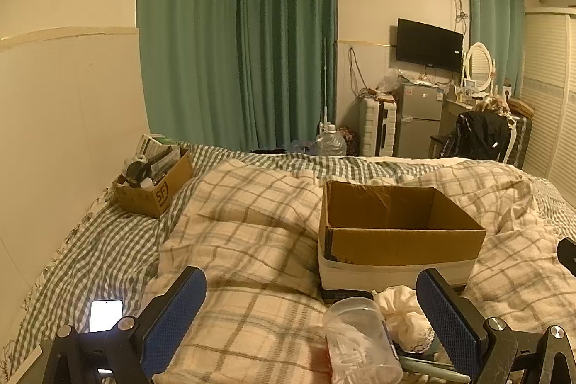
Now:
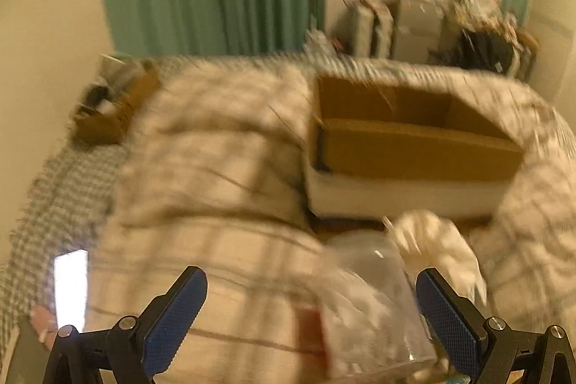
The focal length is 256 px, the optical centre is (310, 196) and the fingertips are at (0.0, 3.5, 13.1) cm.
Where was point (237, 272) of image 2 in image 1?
[271, 322]
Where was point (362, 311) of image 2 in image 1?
[354, 345]
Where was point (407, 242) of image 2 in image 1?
[386, 304]
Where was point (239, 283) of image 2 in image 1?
[272, 330]
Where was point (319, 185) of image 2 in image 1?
[328, 269]
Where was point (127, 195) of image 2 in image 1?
[171, 264]
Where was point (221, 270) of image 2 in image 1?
[259, 320]
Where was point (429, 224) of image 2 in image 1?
[403, 293]
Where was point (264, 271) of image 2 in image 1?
[289, 323]
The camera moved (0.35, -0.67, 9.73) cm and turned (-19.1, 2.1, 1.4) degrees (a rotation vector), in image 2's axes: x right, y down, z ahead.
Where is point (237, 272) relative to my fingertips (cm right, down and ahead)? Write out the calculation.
Same point in image 1: (271, 322)
Lens distortion: too large to triangulate
Depth ≈ 16.7 cm
Right of the camera ≈ -5.0 cm
Down from the camera ≈ 5.3 cm
Offset = (right, down, depth) - fingertips = (-5.0, 5.3, 16.7) - (0.0, 3.5, 13.1) = (-5.0, 1.8, 3.6) cm
If I closed now, would that point be between the fingertips? no
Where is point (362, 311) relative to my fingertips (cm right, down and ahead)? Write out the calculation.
Same point in image 1: (354, 345)
Lens distortion: too large to triangulate
Depth ≈ 13.0 cm
Right of the camera ≈ 2.9 cm
Down from the camera ≈ 6.4 cm
Offset = (right, down, depth) - fingertips = (2.9, 6.4, 13.0) - (0.0, 3.5, 13.1) = (2.9, 2.9, -0.1) cm
If I closed now, would that point be between the fingertips? no
